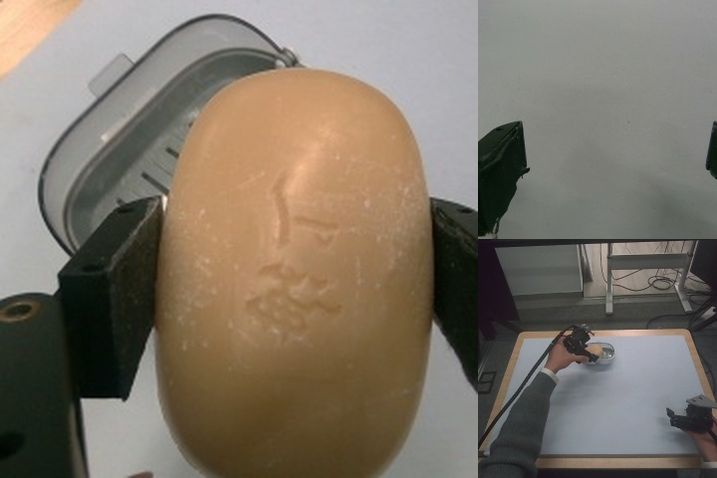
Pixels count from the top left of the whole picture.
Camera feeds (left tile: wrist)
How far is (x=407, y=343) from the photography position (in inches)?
3.19

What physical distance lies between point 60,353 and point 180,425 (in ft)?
0.100

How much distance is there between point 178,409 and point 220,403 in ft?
0.034

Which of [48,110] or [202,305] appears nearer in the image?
[202,305]

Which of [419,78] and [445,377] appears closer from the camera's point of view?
[445,377]

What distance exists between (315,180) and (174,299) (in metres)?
0.035

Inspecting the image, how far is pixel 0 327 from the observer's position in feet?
0.228

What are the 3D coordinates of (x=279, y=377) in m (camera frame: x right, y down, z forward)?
(0.007, 0.024, 0.075)

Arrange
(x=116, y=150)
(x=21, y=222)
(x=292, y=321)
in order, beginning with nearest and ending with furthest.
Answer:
(x=292, y=321) < (x=116, y=150) < (x=21, y=222)

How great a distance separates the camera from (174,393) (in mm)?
83

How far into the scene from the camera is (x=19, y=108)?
248 millimetres

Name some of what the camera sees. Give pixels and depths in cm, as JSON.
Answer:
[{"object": "grey soap dish", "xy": [130, 150], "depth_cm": 19.9}]

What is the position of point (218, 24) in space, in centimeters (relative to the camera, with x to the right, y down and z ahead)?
(-0.9, -9.2, 18.6)

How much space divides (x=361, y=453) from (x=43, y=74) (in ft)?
0.848

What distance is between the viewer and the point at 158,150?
201 mm

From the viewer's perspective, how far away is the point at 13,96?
0.251 m

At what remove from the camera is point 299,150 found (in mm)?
83

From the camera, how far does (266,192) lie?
0.081 m
